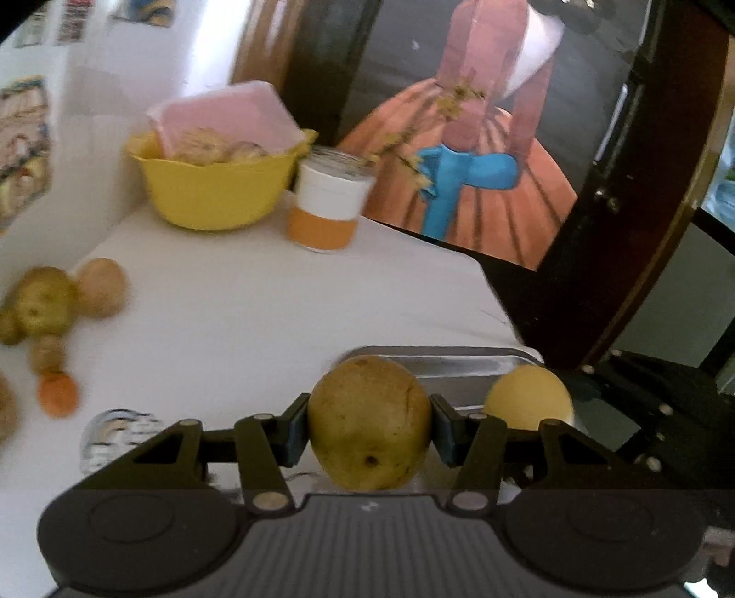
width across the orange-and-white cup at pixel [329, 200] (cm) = 7.8
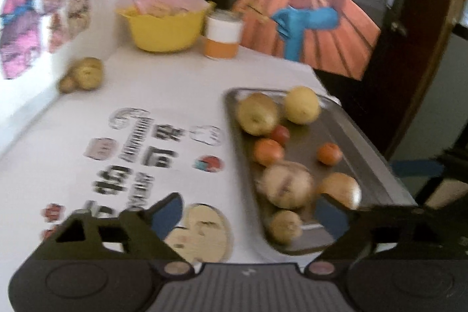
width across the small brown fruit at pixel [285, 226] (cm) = 3.1
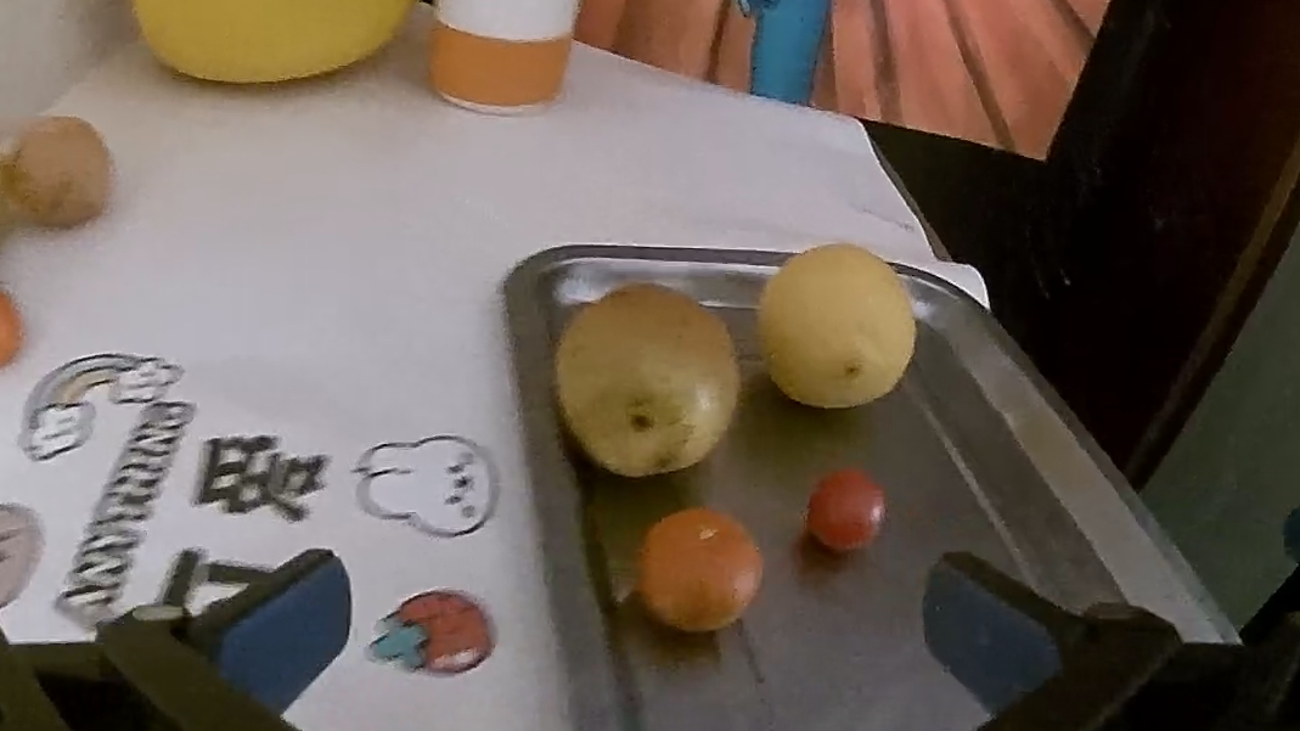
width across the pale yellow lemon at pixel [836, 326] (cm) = 5.5
